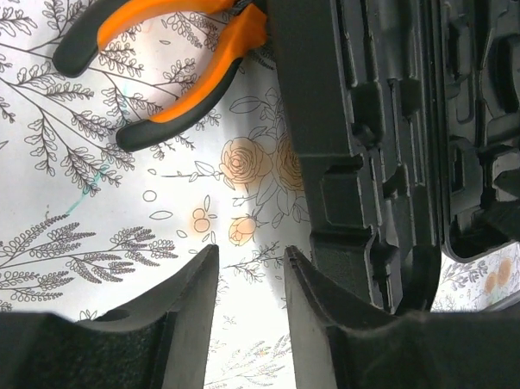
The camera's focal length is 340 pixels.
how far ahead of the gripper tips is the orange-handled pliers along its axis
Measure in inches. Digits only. 2.1
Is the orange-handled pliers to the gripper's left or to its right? left
